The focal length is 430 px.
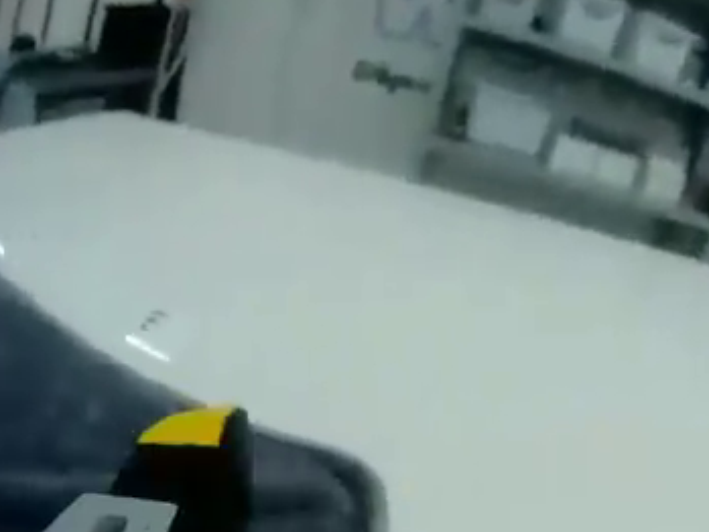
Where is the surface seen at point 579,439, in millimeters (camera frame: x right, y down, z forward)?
(139, 119, 239)

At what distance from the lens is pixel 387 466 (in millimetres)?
216

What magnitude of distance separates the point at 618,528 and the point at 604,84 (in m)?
2.421

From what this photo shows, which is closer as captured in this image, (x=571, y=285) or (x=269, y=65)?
(x=571, y=285)

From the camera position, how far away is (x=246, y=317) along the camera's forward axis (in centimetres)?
32.3

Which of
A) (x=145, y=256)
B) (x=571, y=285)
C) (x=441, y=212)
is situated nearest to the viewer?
(x=145, y=256)

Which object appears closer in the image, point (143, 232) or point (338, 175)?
point (143, 232)

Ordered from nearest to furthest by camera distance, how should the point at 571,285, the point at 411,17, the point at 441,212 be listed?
the point at 571,285 < the point at 441,212 < the point at 411,17

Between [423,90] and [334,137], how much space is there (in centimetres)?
59.0

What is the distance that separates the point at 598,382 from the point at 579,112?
2227 millimetres

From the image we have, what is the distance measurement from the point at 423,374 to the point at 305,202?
353 millimetres

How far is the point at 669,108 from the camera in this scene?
184.0 cm

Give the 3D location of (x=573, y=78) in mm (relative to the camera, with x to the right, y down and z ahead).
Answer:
(1153, -1035, 1967)

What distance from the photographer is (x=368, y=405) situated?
26.0 centimetres

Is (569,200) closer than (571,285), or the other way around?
(571,285)

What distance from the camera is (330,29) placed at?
2240mm

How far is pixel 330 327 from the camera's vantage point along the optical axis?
0.331 metres

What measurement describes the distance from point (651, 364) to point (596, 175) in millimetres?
1831

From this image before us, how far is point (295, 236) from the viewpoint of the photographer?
0.478 metres

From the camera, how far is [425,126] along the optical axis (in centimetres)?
173.9

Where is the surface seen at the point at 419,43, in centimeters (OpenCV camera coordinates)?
(30.4, -123.0, 215.9)

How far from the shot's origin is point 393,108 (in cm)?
232.8

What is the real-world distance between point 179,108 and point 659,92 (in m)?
2.952
